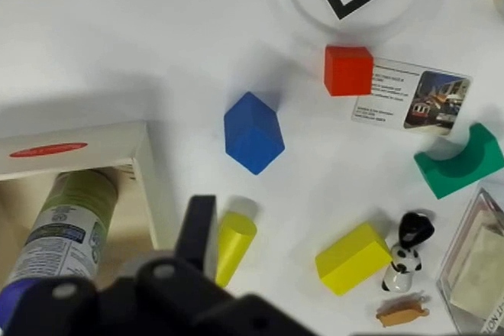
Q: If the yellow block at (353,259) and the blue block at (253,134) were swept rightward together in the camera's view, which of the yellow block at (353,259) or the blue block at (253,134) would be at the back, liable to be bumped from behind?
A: the blue block
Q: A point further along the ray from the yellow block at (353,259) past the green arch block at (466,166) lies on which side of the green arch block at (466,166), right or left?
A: right
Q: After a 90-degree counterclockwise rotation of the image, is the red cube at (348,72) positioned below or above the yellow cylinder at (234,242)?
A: above
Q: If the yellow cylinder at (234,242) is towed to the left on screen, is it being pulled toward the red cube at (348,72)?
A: no
